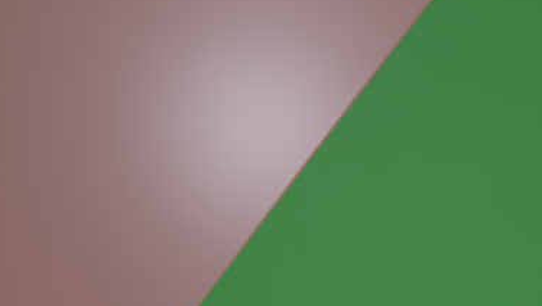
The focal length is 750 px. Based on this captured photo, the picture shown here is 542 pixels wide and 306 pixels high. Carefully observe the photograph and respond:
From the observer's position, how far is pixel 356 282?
4.435 feet

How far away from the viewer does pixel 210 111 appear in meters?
0.315

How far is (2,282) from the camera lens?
31.9 centimetres

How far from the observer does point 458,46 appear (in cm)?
125.6

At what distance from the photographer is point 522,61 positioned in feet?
4.215

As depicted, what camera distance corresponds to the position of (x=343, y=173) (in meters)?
1.284

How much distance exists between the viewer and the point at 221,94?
0.314m

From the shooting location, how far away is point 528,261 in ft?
4.609
